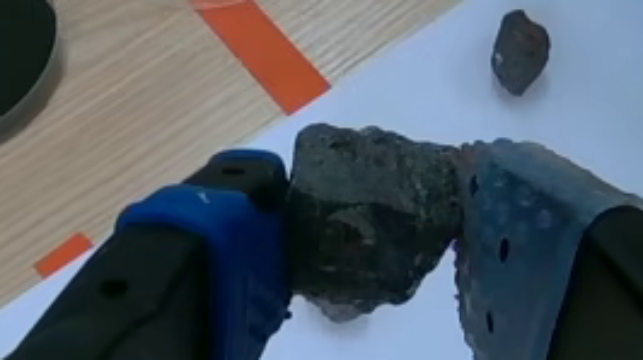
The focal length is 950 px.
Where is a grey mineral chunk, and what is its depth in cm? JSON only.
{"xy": [373, 211], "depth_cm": 12.6}
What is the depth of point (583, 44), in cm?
33.9
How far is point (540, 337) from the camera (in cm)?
11.8
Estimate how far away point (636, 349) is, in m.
0.100
